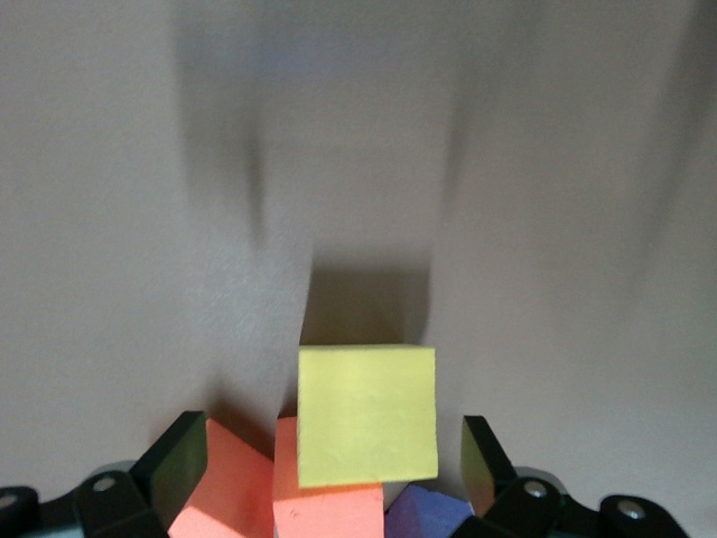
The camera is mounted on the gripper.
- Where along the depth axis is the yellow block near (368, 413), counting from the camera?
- approximately 0.198 metres
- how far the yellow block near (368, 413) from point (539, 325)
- approximately 0.134 metres
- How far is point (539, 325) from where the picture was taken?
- approximately 0.270 metres
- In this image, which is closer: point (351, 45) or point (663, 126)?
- point (351, 45)
